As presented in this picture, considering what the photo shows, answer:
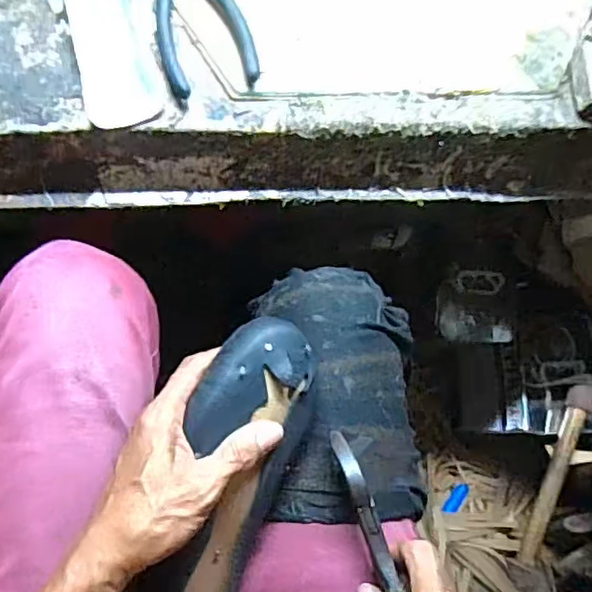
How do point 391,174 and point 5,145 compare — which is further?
point 391,174

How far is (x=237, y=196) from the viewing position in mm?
482

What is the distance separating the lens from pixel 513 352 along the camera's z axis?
828 mm

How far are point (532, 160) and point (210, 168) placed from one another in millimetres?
257

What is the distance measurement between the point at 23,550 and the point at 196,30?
38.3 cm

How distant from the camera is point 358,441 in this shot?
44.4 centimetres

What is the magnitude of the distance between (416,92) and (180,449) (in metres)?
0.309

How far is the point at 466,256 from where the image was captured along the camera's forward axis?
873 mm

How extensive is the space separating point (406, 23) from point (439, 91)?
56mm

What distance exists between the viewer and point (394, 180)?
510 millimetres

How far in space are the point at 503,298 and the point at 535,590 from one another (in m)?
0.471

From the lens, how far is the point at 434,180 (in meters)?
0.519

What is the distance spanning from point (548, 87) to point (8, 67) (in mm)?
395

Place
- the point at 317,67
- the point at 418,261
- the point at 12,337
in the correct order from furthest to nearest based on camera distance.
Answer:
1. the point at 418,261
2. the point at 317,67
3. the point at 12,337

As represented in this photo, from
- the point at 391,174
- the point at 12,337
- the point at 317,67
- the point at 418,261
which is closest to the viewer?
the point at 12,337

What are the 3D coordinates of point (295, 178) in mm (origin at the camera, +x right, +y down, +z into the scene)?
(-2, -93, 493)

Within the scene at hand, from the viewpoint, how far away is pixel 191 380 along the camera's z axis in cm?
40.5

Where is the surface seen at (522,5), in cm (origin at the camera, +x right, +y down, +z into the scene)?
(16.8, -21.8, 49.9)

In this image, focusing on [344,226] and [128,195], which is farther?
[344,226]

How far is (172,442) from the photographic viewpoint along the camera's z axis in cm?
37.8

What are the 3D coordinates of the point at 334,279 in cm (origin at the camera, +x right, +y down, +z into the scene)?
(3.1, -1.2, 51.1)

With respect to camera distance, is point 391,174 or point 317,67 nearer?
point 317,67

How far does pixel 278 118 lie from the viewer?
1.468 ft
